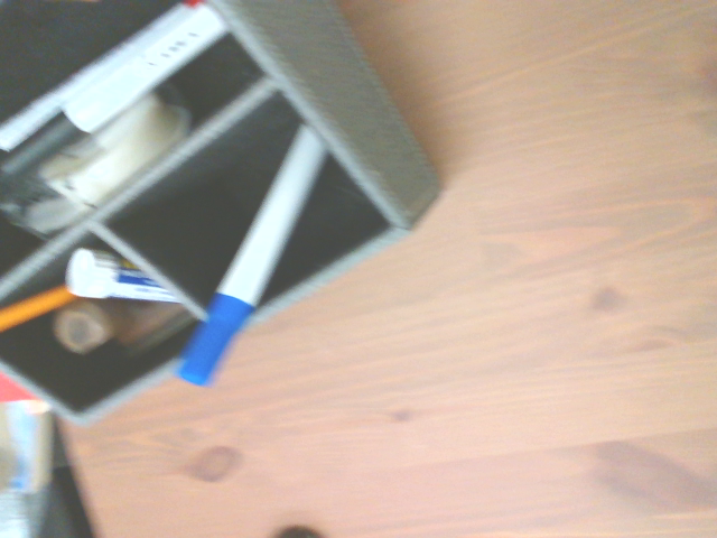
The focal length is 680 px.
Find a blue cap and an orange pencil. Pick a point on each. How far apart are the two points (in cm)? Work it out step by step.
Blue cap: at (230, 313), depth: about 24.8 cm
Orange pencil: at (56, 297), depth: about 29.4 cm
Gap across the image: about 8.3 cm
Depth gap = 29.4 - 24.8 = 4.6 cm
Straight-line distance = sqrt(gap across the image^2 + depth gap^2) = sqrt(8.3^2 + 4.6^2) = 9.5 cm
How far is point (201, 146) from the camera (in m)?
0.242
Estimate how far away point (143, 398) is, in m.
0.384
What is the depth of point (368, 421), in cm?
35.7
